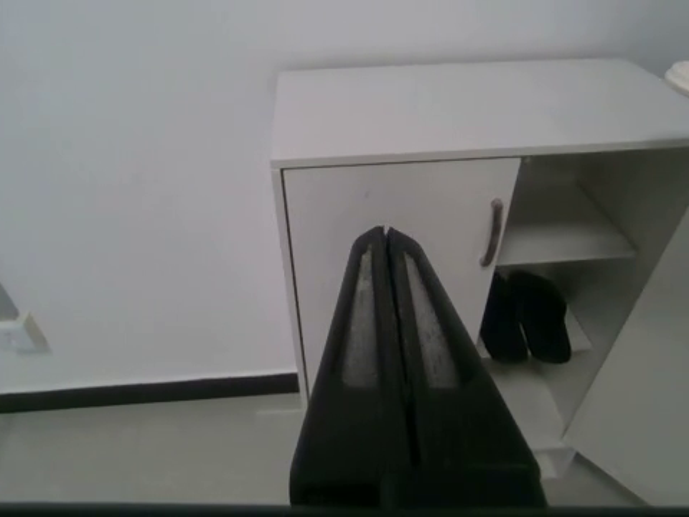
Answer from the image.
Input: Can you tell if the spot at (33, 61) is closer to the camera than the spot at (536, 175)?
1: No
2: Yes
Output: 2: Yes
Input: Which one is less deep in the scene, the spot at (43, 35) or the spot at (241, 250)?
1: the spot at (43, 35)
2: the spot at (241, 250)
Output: 1: the spot at (43, 35)
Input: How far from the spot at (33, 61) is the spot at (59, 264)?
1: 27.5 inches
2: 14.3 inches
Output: 2: 14.3 inches
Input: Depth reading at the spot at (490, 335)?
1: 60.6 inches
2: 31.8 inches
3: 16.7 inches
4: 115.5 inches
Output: 2: 31.8 inches
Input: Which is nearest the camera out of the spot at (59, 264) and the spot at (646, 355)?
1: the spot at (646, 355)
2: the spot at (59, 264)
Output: 1: the spot at (646, 355)
